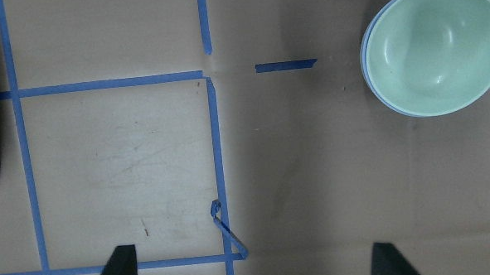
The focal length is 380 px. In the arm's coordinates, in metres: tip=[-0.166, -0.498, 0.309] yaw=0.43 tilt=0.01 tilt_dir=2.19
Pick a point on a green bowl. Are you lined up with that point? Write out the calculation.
Green bowl: at (431, 45)
Where the gripper would land: (239, 131)
Offset right in the image ≈ 0.219 m
Offset up in the image ≈ 0.098 m
Image right, in the arm's axes = (cos(yaw), sin(yaw)) = (cos(0.43), sin(0.43)) = (0.909, 0.417)
Image up, in the arm's axes = (-sin(yaw), cos(yaw)) = (-0.417, 0.909)
Move = offset right · image right + offset up · image up = 0.219 · (0.909, 0.417) + 0.098 · (-0.417, 0.909) = (0.158, 0.180) m
Goal = tip + move = (-0.166, -0.498) + (0.158, 0.180) = (-0.008, -0.318) m
Length of the move = √(0.158² + 0.180²) = 0.240 m
Lined up (within 0.02 m)? 0.240 ≥ 0.02, so no
